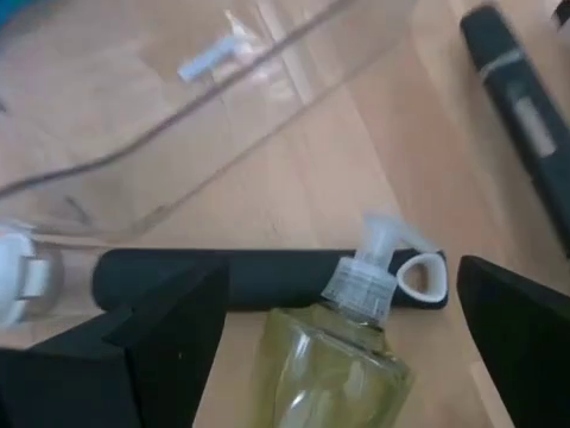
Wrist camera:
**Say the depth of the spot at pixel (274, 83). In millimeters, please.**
227

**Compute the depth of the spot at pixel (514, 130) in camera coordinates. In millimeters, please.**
189

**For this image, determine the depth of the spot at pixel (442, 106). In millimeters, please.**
223

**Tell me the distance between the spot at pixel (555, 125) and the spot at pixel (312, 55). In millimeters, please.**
137

